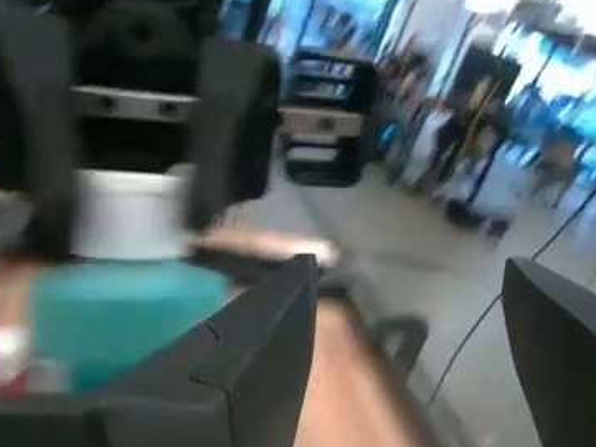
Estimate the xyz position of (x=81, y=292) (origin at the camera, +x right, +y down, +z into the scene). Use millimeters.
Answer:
(-49, 16, 130)

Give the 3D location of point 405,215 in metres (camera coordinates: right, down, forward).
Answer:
(0.869, -0.067, 4.222)

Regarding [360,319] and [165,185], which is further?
[360,319]

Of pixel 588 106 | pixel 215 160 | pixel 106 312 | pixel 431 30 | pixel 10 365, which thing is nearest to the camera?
pixel 106 312

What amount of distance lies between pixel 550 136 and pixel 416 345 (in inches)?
173.67

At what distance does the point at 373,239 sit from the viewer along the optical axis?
11.450ft

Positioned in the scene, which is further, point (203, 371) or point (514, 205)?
point (514, 205)

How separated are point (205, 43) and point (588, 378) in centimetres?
15.8

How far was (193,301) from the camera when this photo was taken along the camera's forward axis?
137mm

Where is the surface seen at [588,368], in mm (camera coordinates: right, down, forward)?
(40, 20, 69)

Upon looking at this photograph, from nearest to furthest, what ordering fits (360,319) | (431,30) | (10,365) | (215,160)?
(215,160), (10,365), (360,319), (431,30)

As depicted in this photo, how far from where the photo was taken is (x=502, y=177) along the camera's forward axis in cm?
465.3

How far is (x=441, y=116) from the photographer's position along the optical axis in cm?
470.5

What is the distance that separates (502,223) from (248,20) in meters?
3.624

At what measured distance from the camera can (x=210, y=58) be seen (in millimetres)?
182

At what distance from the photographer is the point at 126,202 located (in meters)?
0.140

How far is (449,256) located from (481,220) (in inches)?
35.33

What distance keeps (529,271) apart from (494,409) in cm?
234.0

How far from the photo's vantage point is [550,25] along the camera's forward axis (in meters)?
4.378

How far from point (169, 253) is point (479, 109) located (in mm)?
4693

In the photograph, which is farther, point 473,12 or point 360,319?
point 473,12

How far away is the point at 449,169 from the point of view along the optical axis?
4672 millimetres

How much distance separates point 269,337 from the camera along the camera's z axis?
72 millimetres
